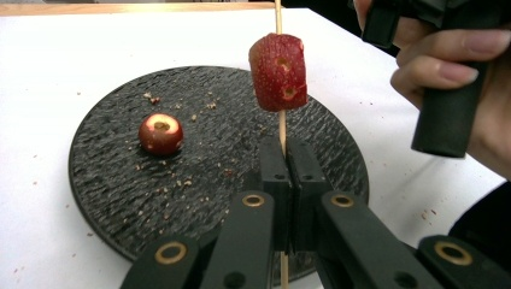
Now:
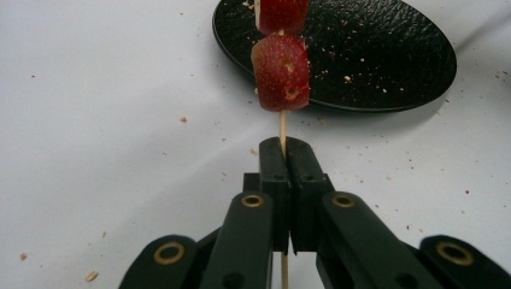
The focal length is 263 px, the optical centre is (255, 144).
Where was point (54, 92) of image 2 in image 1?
out of view
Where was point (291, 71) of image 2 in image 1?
moved
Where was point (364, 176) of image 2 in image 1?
out of view
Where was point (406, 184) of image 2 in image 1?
out of view
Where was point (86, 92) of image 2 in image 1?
out of view
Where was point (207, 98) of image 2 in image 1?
[34, 222]
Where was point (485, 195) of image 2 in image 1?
out of view
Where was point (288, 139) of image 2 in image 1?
on the gripper
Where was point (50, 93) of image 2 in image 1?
out of view
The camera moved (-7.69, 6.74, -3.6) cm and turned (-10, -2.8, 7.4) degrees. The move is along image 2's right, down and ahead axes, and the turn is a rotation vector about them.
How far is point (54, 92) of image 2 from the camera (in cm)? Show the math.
In image 1: out of view, so can't triangulate
Estimated depth ≈ 18.6 cm
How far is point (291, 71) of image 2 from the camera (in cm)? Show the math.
In image 1: it moved, so can't triangulate
Estimated depth ≈ 8.9 cm
